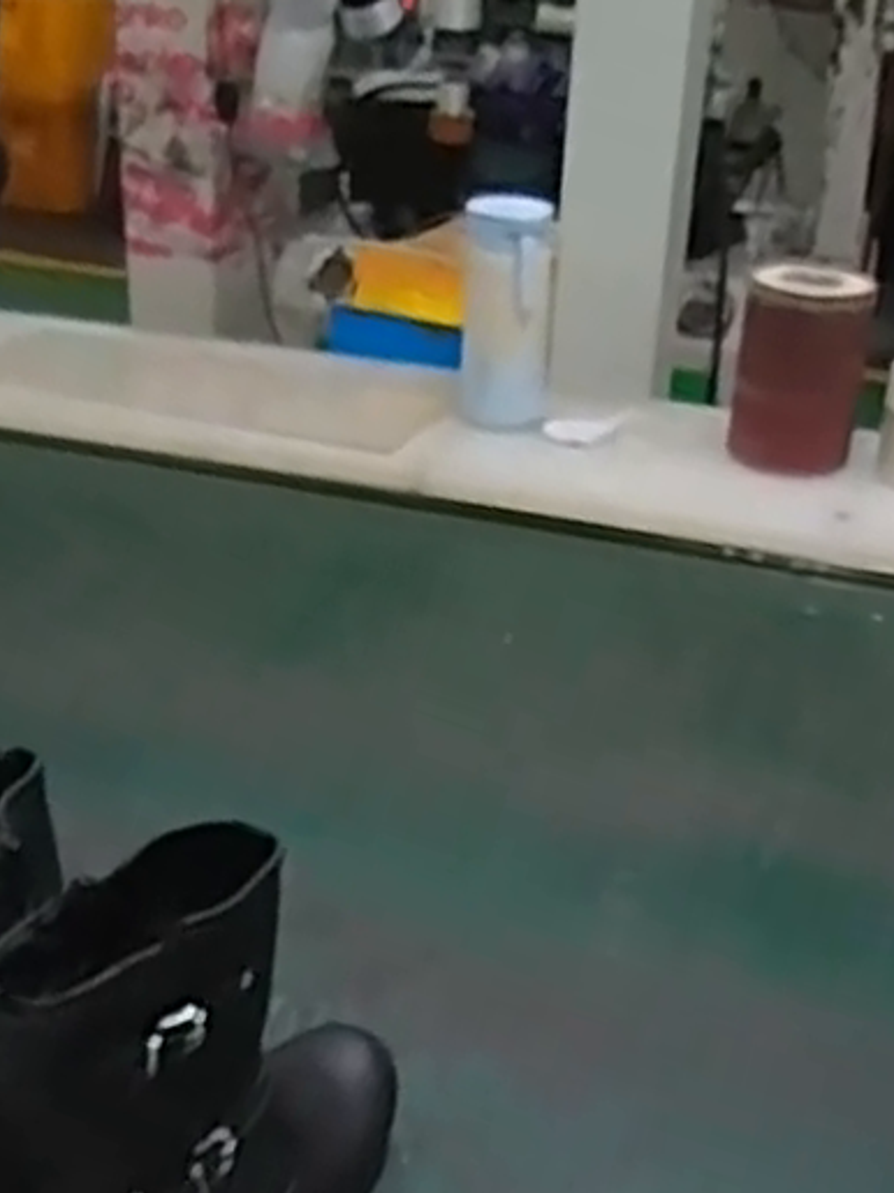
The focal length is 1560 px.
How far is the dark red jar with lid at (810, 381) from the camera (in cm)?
123.7
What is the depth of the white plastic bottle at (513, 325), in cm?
129.7
